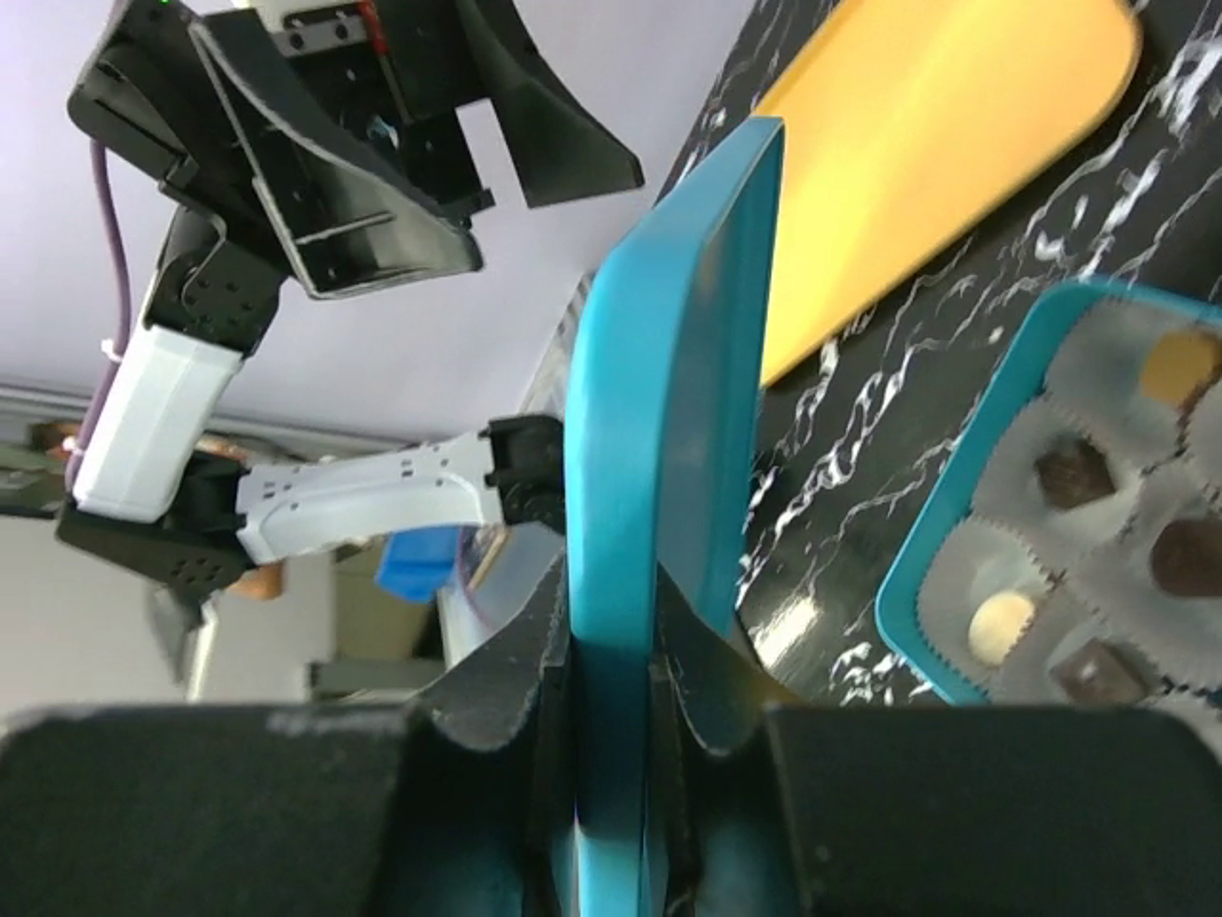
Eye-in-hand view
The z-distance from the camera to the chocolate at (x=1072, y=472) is 13.1 in.
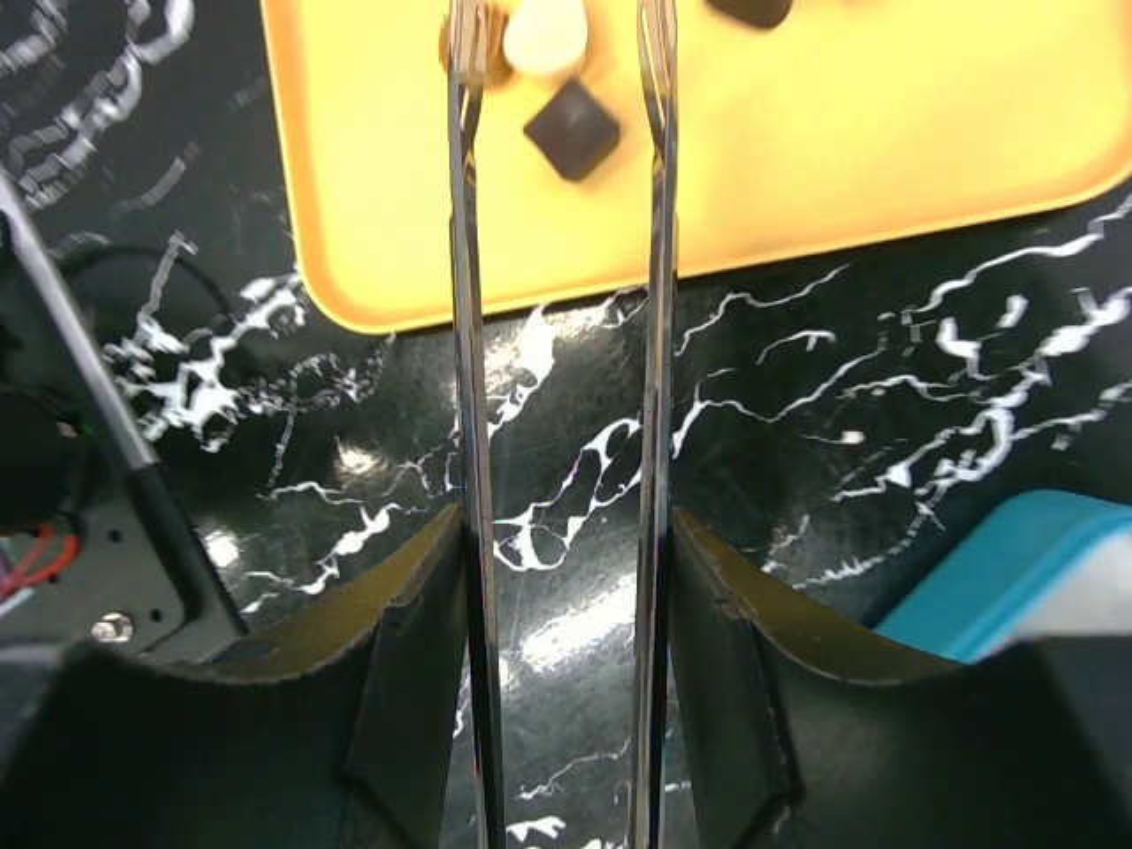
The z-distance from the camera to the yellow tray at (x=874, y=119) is 9.5 in.
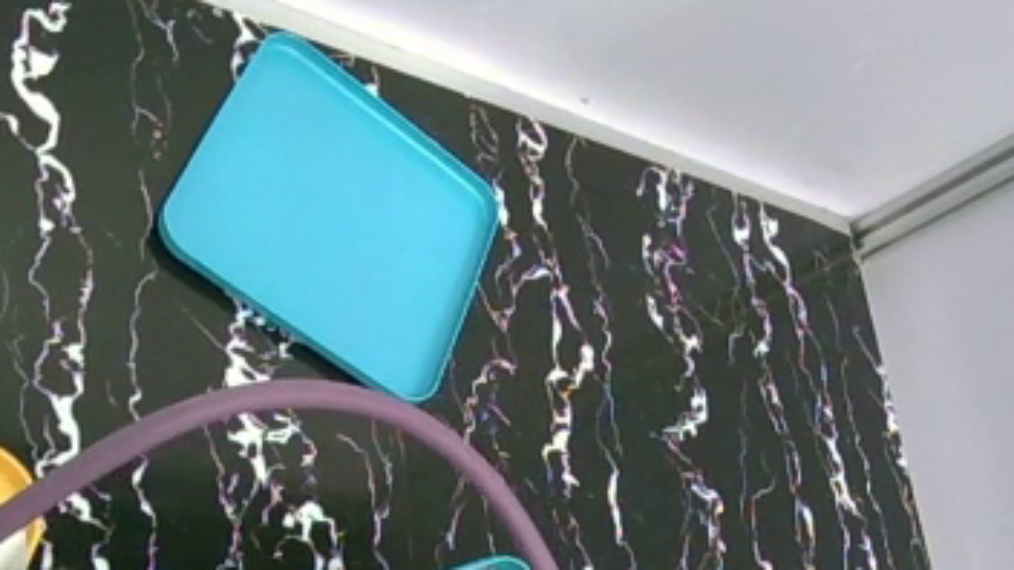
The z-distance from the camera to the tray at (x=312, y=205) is 26.0 in.
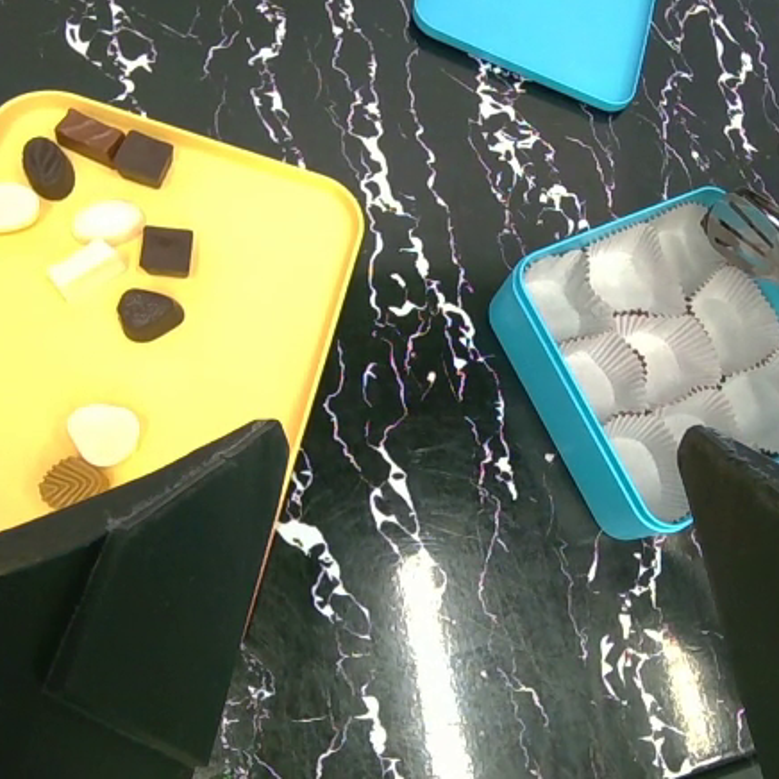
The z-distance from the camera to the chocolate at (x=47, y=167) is 15.5 in.
